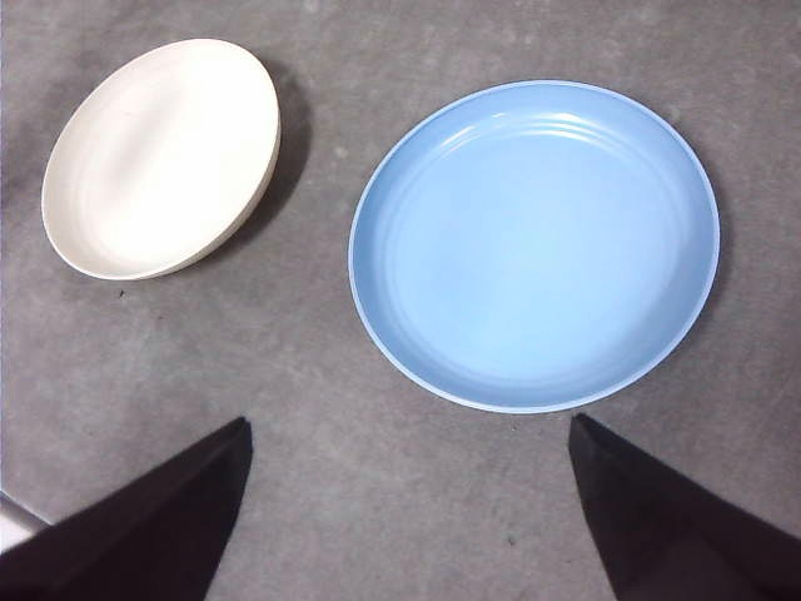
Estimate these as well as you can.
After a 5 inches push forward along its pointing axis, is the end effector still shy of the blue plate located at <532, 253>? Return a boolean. true
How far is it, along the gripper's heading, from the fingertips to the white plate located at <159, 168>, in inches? 13.1 inches in the pointing direction.
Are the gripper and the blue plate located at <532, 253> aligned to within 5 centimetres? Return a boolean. false
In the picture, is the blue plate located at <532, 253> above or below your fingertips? The blue plate located at <532, 253> appears above the fingertips in the picture.
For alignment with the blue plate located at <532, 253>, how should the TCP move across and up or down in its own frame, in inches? Move the gripper 2.8 inches right and 0.9 inches down.
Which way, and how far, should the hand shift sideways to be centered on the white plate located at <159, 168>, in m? Approximately 0.191 metres left.
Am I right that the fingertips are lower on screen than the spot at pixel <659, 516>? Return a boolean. False.
